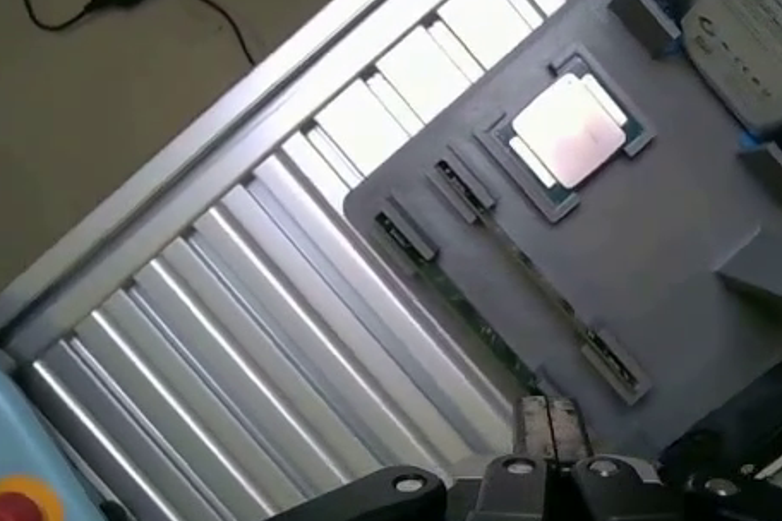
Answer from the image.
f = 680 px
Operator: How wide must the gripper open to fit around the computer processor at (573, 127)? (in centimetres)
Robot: It measures about 5 centimetres.
